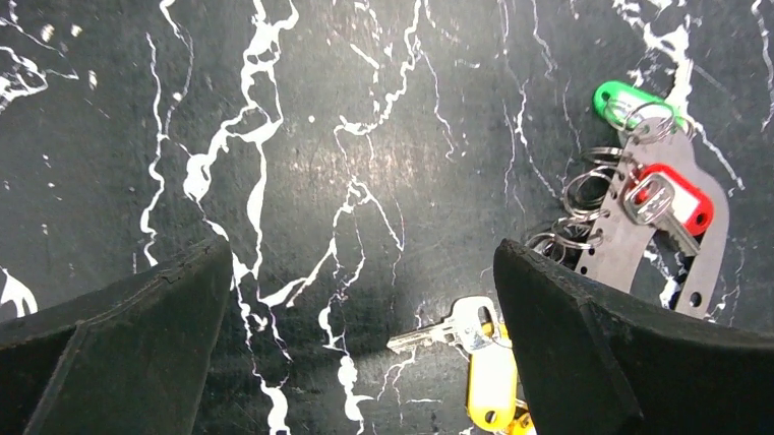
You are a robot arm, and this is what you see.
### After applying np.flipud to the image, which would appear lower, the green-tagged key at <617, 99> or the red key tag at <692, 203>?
The green-tagged key

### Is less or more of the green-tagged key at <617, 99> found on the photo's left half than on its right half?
Less

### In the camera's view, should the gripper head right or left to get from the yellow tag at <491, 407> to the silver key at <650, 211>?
Right

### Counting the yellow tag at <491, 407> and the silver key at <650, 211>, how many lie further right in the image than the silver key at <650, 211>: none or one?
None

